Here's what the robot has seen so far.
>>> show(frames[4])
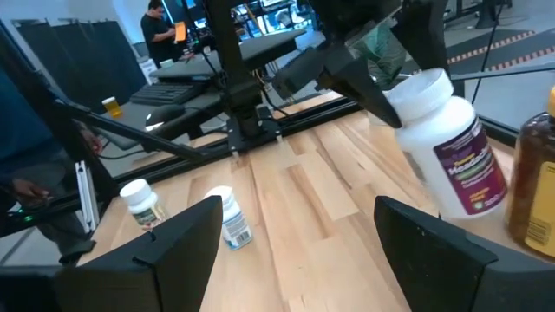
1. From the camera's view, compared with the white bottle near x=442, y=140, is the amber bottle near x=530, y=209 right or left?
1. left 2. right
2
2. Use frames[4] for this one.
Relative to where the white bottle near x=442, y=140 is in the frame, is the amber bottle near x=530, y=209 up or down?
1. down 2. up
1
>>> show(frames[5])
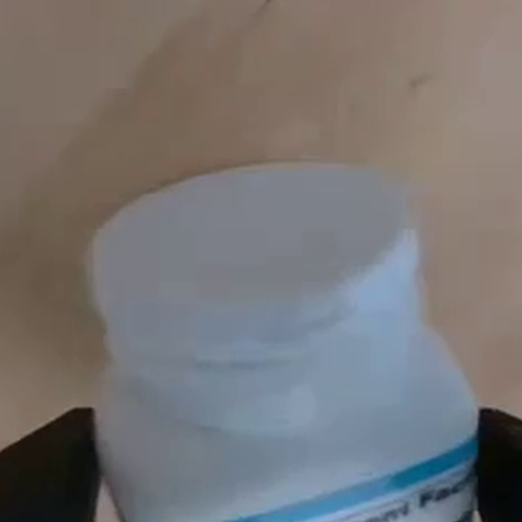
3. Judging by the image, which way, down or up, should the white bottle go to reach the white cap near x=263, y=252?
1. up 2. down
1
